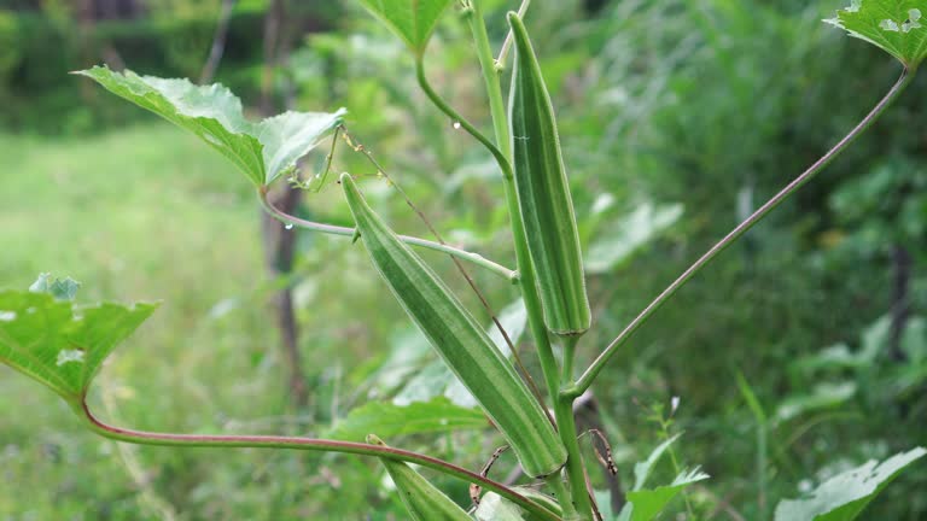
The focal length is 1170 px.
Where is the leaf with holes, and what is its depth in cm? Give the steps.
Location: (225, 122)
Opposite edges: (80, 71), (312, 148)
Apparent size = sqrt((312 - 80)^2 + (148 - 71)^2) = 244 px
True size: about 10.8 cm
Distance from the camera = focal length * true size / apparent size = 1170 * 10.8 / 244 = 51.8 cm
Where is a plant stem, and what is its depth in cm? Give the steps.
Location: (739, 233)
Opposite edges: (563, 392), (913, 76)
Apparent size = sqrt((913 - 563)^2 + (392 - 76)^2) = 472 px
True size: about 19.2 cm
Distance from the camera = focal length * true size / apparent size = 1170 * 19.2 / 472 = 47.6 cm
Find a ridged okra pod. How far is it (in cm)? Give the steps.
Location: (544, 193)
Opposite edges: (513, 12), (569, 333)
Apparent size = sqrt((569 - 513)^2 + (333 - 12)^2) = 326 px
True size: about 13.4 cm
Distance from the camera = focal length * true size / apparent size = 1170 * 13.4 / 326 = 48.1 cm
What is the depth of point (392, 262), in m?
0.484
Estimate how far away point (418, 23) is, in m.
0.461
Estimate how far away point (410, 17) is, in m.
0.459
